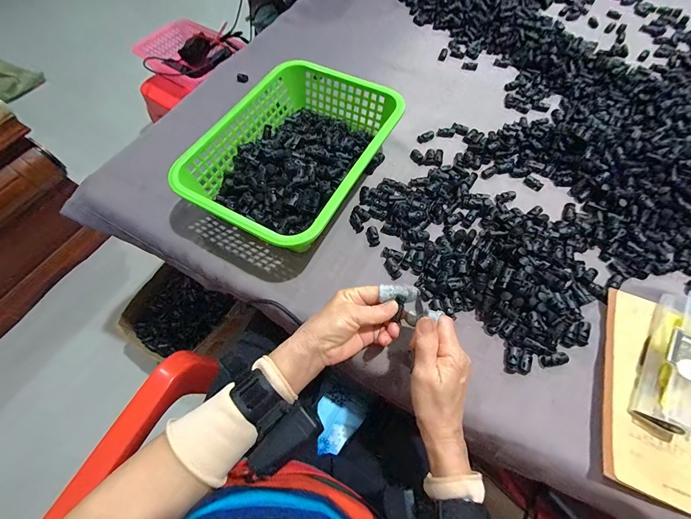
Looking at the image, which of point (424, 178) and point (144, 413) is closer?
point (144, 413)

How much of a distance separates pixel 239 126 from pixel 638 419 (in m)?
0.602

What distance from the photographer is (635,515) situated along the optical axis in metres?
0.321

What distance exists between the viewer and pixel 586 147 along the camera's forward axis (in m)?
0.483

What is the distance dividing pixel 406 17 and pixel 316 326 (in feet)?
2.406

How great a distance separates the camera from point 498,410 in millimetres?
356

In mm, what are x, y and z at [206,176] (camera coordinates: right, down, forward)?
(-197, -118, 456)

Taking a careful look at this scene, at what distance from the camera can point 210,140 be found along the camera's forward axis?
44.7 centimetres

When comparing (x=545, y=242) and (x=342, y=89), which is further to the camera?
(x=342, y=89)

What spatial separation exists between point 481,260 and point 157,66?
1.176 m

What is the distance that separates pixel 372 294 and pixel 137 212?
485mm

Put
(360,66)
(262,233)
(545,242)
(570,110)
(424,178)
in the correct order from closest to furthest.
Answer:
(262,233), (545,242), (424,178), (570,110), (360,66)

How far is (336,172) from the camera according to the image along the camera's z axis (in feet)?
1.398

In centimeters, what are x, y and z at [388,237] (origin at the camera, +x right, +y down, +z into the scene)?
(6.0, -3.1, 44.7)

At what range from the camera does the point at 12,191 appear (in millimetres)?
793

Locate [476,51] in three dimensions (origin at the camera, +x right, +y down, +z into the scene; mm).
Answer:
(259, -412, 638)

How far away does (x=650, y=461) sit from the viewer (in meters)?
0.316

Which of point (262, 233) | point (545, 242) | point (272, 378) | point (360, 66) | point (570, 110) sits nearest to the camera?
point (272, 378)

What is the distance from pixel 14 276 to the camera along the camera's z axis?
2.897 feet

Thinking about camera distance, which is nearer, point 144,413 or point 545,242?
point 144,413

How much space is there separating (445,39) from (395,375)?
2.188 ft

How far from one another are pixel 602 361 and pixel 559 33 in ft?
1.965

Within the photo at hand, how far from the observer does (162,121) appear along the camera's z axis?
58.4 cm
